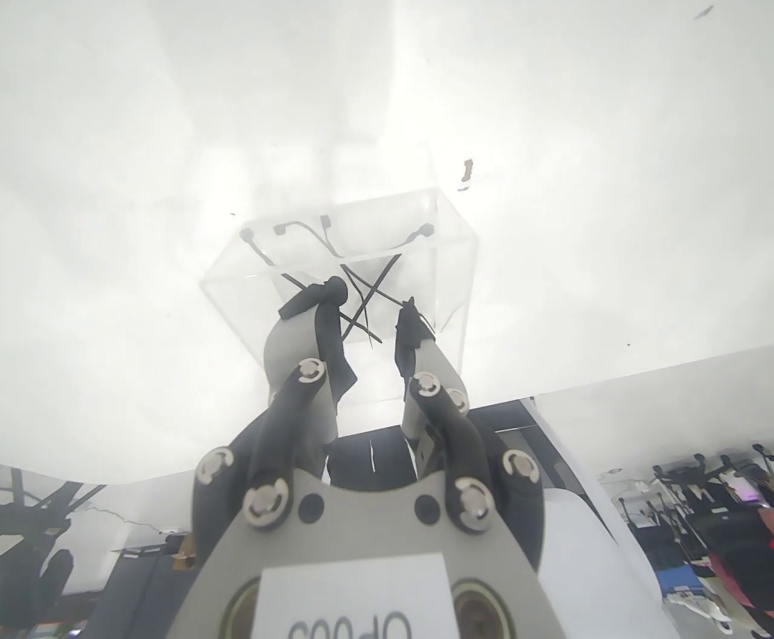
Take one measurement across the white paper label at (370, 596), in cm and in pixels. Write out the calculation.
Physical span ≈ 3.3 cm
Edge pixels: (257, 596), (449, 596)
Span in the image = 449 − 257 = 192 px
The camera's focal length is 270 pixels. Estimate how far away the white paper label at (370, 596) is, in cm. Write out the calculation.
Distance from the camera = focal length × physical span ÷ span in the image = 270 × 3.3 ÷ 192 = 4.6 cm
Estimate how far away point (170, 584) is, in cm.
285.8
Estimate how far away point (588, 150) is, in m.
0.109
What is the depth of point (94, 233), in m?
0.122
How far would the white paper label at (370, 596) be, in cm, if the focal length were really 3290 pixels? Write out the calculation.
Distance from the camera = focal length × physical span ÷ span in the image = 3290 × 3.3 ÷ 192 = 56.5 cm
